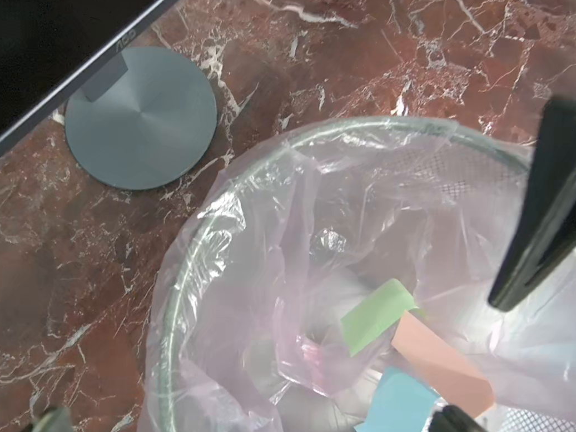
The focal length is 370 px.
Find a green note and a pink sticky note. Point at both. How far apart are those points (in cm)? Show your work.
Green note: at (390, 300), depth ≈ 29.8 cm
Pink sticky note: at (446, 370), depth ≈ 26.0 cm
Offset across the image ≈ 4.4 cm
Depth offset = 29.8 - 26.0 = 3.8 cm
Distance = √(offset across the image² + depth offset²) = √(4.4² + 3.8²) = 5.8 cm
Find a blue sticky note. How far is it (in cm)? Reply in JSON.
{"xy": [401, 407], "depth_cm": 31.3}
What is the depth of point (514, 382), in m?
0.217
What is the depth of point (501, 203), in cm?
21.3
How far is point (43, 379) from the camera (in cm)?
41.1
